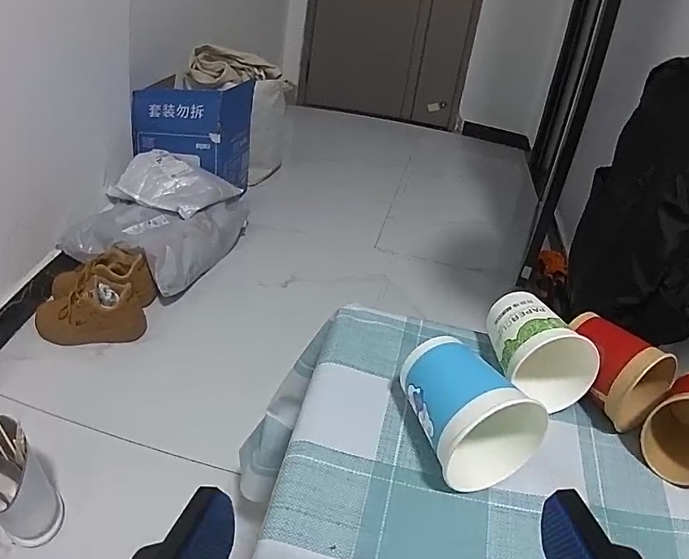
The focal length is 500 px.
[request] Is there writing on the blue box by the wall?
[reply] Yes, the blue box has white Chinese characters on it.
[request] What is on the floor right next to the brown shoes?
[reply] Grey plastic packages are lying next to the brown shoes.
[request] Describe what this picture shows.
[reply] Several paper cups lie on their sides on a checked cloth, with shoes, packages and a box on the pale tiled floor of a hallway leading to a door.
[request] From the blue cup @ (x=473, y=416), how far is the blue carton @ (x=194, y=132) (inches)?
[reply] 40.6 inches.
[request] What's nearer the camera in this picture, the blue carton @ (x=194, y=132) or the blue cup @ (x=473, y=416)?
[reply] The blue cup.
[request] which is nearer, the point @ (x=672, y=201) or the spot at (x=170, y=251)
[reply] The point @ (x=672, y=201).
